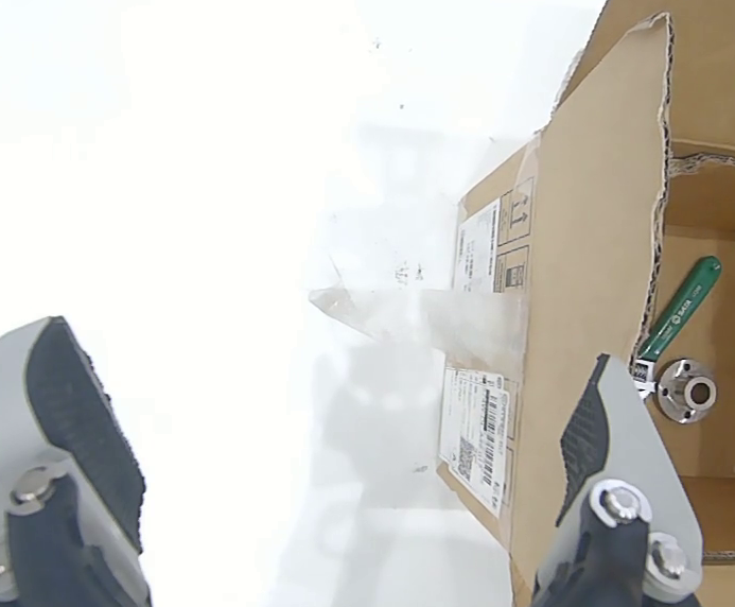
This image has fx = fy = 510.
point column 571, row 560 depth from viewpoint: 0.079 metres
distance point column 176, row 282 to point column 233, row 278: 0.047 metres
point column 702, row 278 ↔ point column 277, row 336 distance: 0.363 metres
point column 277, row 336 depth estimate: 0.418 metres
point column 217, row 363 z distance from camera: 0.411 metres
sensor-to-point column 233, row 278 distance: 0.415 metres
